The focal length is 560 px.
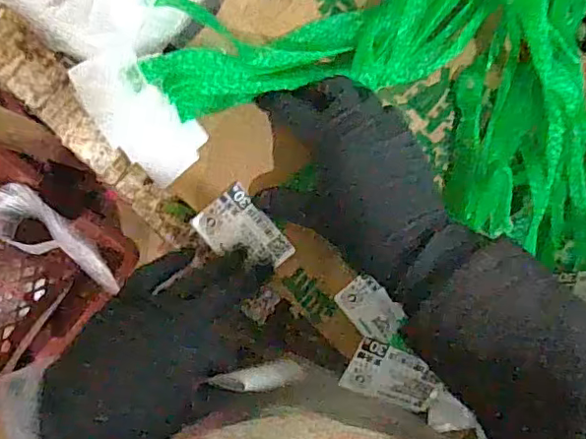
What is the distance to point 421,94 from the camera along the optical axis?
38.3cm

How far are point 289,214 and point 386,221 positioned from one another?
67 mm

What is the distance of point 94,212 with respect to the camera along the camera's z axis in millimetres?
664

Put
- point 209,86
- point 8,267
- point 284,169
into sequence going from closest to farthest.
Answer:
point 209,86
point 284,169
point 8,267

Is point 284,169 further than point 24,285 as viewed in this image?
No

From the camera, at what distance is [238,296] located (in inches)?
14.23

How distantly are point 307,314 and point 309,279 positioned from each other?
0.02 meters

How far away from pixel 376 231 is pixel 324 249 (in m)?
0.04

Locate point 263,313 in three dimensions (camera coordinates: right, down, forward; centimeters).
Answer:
(-1.9, 6.2, 36.6)

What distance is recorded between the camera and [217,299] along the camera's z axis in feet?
1.17

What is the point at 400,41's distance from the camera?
35.4 cm

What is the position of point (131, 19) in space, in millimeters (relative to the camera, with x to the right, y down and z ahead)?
(-97, -120, 339)

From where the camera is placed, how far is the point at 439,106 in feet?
1.26

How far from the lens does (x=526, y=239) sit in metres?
0.38

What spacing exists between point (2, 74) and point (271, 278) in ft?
0.70

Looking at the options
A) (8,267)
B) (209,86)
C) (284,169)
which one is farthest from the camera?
(8,267)

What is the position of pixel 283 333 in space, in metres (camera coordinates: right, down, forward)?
(-0.006, 0.075, 0.369)

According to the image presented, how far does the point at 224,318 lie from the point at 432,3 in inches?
9.30

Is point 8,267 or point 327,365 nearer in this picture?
point 327,365

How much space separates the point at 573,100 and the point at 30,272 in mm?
708

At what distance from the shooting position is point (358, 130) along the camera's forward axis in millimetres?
379

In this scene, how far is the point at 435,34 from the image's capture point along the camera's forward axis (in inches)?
14.45

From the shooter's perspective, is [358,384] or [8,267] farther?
[8,267]
